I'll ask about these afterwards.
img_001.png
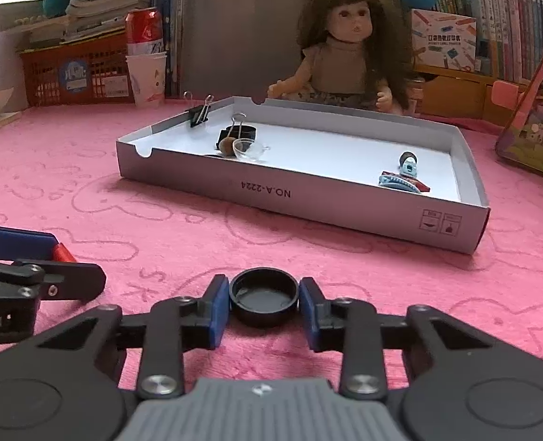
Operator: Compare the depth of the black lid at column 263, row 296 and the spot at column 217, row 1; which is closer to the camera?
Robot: The black lid at column 263, row 296 is nearer.
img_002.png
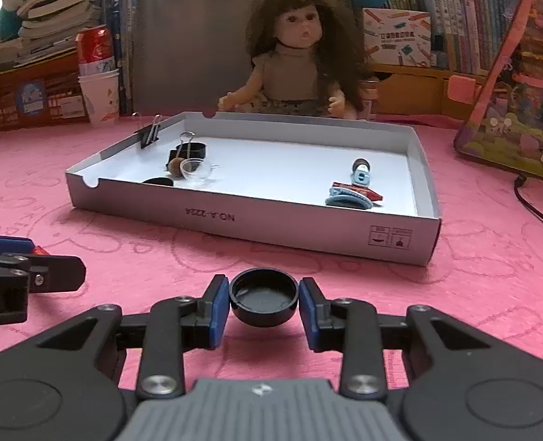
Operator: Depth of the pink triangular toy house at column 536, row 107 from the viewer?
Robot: Approximately 31.3 cm.
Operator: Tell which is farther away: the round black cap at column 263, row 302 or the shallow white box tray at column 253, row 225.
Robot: The shallow white box tray, I'd say.
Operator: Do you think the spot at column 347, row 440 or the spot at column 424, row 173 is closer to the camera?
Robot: Should be the spot at column 347, row 440.
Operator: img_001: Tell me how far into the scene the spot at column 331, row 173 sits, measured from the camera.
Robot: Its depth is about 31.7 cm.
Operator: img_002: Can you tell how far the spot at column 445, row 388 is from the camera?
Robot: I'd estimate 5.3 cm.
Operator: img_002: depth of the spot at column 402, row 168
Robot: The depth is 35.7 cm.
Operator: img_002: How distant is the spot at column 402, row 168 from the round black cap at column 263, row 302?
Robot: The distance is about 26.1 cm.
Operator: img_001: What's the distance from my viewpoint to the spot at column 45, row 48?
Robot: Somewhere near 59.4 cm.
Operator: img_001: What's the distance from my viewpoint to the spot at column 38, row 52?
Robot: It's roughly 61.6 cm from the lens.
